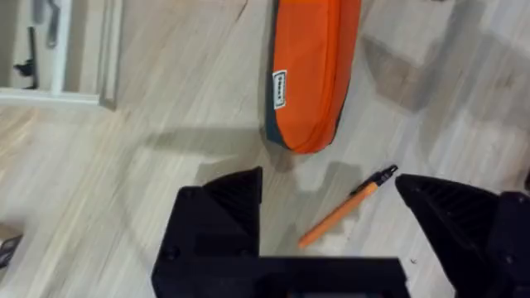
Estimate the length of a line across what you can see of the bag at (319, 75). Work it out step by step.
Physical span ≈ 8.1 cm
Edge pixels: (269, 71), (349, 78)
Apparent span = √((349 − 269)² + (78 − 71)²) = 80 px
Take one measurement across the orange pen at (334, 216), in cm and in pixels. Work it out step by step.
Physical span ≈ 14.5 cm
Edge pixels: (301, 247), (393, 164)
Apparent span = √((393 − 301)² + (247 − 164)²) = 124 px
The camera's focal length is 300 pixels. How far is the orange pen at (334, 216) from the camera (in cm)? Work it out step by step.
Distance = focal length × physical span ÷ apparent span = 300 × 14.5 ÷ 124 = 35.1 cm
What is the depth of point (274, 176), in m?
0.345
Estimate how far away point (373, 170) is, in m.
0.358
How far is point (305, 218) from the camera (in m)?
0.348
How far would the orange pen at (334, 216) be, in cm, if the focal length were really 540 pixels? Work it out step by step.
Distance = focal length × physical span ÷ apparent span = 540 × 14.5 ÷ 124 = 63.1 cm
